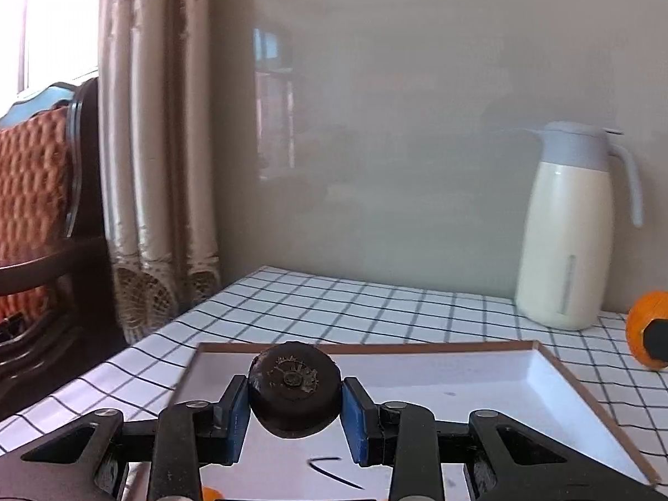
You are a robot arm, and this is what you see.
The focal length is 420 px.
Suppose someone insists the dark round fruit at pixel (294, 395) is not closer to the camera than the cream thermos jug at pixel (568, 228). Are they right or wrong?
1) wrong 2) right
1)
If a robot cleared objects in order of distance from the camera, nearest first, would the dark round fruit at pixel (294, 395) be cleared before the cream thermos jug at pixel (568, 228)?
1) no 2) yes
2)
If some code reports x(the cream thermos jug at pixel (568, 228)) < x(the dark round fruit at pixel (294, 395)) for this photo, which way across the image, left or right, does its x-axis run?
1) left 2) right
1)
